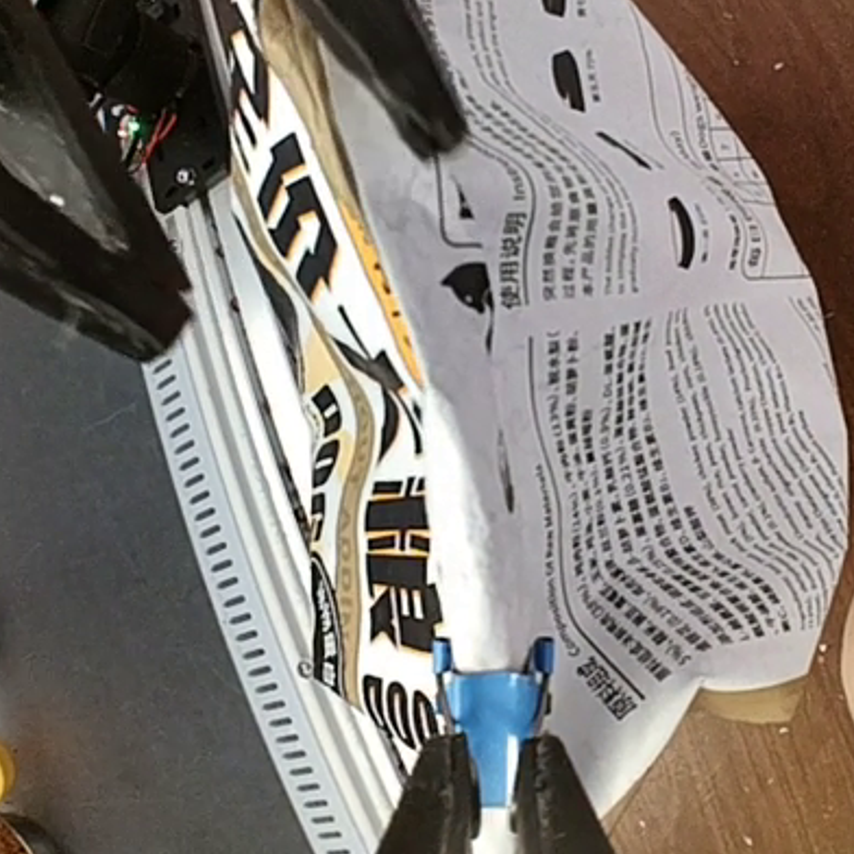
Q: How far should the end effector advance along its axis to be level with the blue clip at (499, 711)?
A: 0.2 inches
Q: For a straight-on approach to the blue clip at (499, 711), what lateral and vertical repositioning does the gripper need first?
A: right by 0.0 inches / up by 0.2 inches
